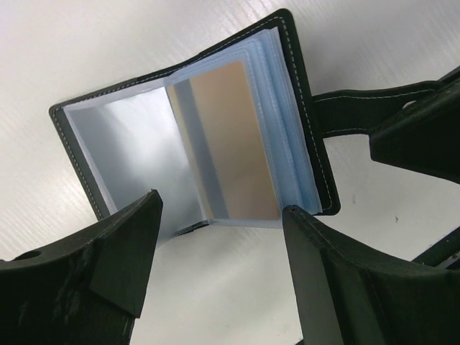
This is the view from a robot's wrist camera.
**Question:** Considering only straight-line distance, is the tan-gold credit card within 7 cm of the gripper's fingertips?
A) No
B) Yes
**Answer:** B

**Question:** Would the fingertips go beyond being level with the card holder at [216, 131] if the gripper moved 9 cm the way it points?
A) No
B) Yes
**Answer:** B

